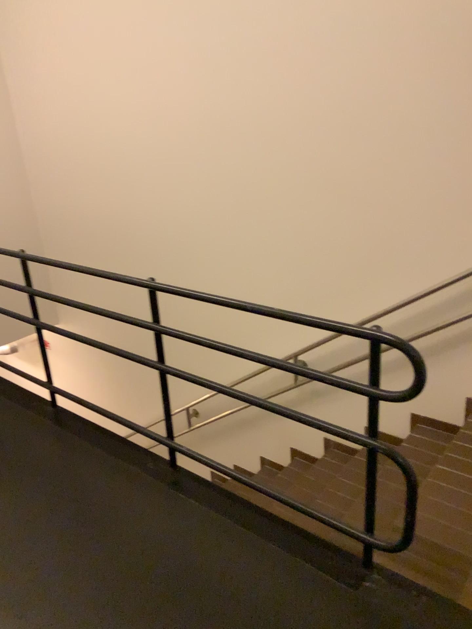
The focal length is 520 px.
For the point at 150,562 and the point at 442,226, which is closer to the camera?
the point at 150,562

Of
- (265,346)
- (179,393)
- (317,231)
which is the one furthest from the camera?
(179,393)

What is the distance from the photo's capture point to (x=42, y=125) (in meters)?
4.15

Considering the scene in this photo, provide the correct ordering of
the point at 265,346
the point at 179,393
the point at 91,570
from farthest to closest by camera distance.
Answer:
the point at 179,393
the point at 265,346
the point at 91,570

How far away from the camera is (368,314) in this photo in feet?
9.47

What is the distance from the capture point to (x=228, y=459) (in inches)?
155

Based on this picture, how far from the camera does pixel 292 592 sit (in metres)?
1.69

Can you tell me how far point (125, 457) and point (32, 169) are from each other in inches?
117

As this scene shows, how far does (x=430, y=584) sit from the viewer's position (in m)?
1.69

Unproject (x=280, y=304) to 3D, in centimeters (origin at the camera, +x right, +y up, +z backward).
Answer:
(28, 2, -317)

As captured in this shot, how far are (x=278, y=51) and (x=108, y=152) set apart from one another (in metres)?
1.57

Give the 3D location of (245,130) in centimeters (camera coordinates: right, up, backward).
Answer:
(6, 100, -294)

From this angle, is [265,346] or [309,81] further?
[265,346]

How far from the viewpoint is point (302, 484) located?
9.67 feet

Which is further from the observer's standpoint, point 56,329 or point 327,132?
point 327,132

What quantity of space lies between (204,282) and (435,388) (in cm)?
162

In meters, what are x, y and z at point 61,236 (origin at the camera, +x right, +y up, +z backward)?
(-1.49, 0.62, -4.47)

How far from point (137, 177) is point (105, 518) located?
2.36 metres

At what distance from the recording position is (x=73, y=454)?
2469 mm

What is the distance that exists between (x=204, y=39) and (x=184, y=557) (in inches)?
105

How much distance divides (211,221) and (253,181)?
440 millimetres

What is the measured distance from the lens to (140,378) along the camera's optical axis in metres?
4.45

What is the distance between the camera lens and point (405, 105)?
2338 mm
